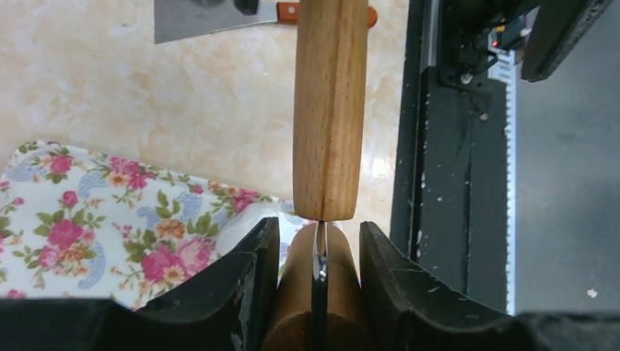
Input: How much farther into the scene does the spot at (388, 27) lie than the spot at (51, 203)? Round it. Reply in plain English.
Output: Estimated 14 centimetres.
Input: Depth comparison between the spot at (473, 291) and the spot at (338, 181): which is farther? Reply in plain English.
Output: The spot at (473, 291) is farther.
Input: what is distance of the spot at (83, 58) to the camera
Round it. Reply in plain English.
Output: It's about 38 centimetres away.
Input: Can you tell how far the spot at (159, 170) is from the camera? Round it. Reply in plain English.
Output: It's 36 centimetres away.
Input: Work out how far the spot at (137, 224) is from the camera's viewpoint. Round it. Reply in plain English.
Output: 36 centimetres, roughly.
